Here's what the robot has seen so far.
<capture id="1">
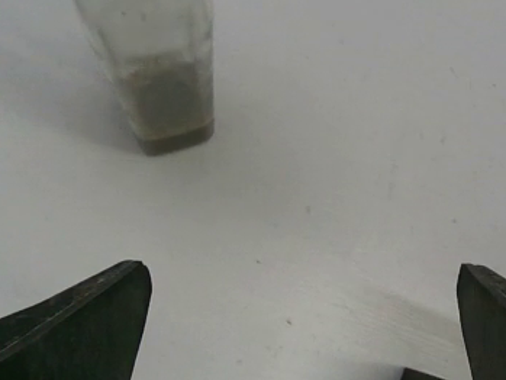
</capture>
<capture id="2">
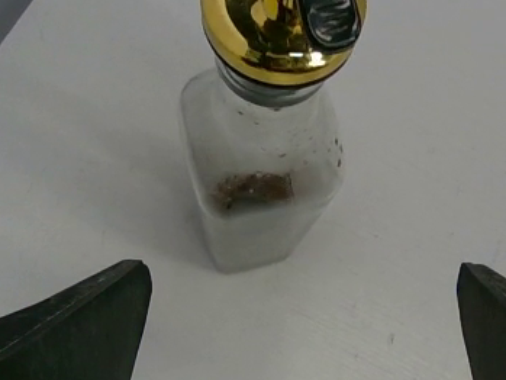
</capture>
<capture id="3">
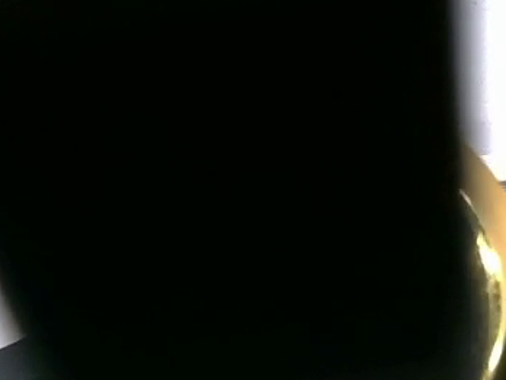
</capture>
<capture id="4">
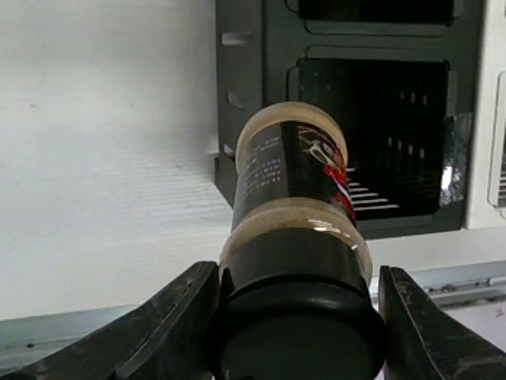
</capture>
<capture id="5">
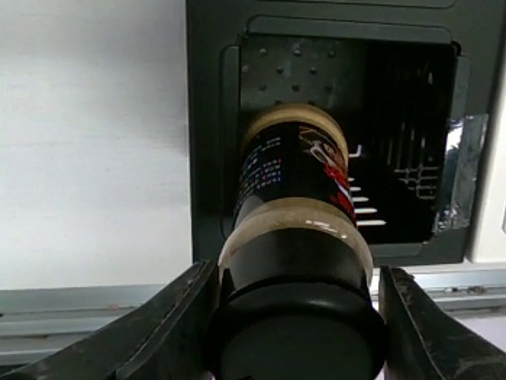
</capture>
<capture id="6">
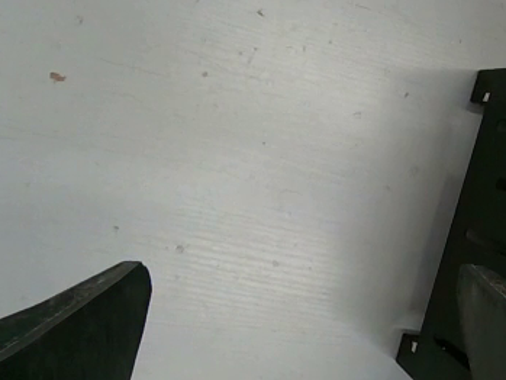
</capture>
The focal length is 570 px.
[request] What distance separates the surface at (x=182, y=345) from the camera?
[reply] 32.4 cm
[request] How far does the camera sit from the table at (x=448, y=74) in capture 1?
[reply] 44.4 cm
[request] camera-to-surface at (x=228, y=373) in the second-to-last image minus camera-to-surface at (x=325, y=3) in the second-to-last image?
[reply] -5.8 cm
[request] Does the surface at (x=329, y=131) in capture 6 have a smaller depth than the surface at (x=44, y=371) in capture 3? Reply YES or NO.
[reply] NO
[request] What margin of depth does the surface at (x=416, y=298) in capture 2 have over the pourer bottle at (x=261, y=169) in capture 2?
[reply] 19.0 cm
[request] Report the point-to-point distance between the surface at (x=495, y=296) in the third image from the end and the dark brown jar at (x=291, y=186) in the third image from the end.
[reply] 38.2 cm
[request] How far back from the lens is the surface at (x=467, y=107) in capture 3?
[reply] 34.7 cm
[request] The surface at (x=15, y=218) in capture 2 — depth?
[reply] 37.8 cm
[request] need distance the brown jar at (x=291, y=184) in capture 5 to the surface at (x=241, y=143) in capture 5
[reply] 5.0 cm
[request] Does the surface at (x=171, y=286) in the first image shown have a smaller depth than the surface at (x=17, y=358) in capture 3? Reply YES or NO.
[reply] NO
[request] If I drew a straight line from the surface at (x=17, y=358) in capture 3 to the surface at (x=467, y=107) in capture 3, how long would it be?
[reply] 31.7 cm
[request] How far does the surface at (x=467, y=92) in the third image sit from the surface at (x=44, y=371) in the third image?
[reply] 32.5 cm
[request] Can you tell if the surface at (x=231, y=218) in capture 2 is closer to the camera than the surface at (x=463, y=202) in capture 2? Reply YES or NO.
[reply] YES
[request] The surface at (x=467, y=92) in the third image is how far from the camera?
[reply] 34.9 cm
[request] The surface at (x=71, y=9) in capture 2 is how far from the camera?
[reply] 41.7 cm
